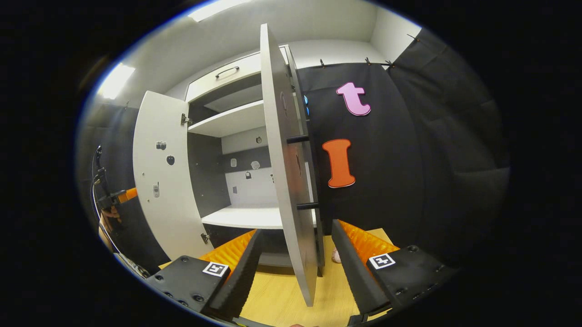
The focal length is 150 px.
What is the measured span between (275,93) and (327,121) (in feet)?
1.856

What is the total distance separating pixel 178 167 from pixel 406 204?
1.020 meters

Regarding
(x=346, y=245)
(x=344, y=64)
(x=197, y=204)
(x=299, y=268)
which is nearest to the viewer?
(x=346, y=245)

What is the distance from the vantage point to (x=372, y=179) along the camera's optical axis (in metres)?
0.616

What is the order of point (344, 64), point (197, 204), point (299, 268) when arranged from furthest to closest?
point (344, 64)
point (197, 204)
point (299, 268)

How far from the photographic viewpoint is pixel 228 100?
20.50 inches

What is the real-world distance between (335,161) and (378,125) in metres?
0.299

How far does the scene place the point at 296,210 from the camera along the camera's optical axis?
0.172 metres

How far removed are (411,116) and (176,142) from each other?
3.460ft

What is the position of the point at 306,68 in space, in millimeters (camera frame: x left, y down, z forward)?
(-88, -676, 690)

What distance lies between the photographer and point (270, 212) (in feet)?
1.660

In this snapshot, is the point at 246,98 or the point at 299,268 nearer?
the point at 299,268

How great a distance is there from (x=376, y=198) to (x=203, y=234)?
79.6cm

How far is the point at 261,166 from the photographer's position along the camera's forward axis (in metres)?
0.602

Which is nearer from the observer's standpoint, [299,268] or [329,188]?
[299,268]

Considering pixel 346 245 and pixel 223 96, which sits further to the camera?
pixel 223 96

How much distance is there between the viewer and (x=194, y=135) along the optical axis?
19.45 inches

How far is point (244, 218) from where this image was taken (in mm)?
462

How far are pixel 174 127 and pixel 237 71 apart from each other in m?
0.338

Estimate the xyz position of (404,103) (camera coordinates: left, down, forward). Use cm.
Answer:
(-58.2, -37.3, 51.6)

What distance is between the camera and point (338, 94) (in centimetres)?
63.4

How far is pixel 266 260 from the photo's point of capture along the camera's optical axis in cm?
43.2

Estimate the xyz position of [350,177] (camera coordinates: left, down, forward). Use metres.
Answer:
(-0.276, 0.055, 0.652)
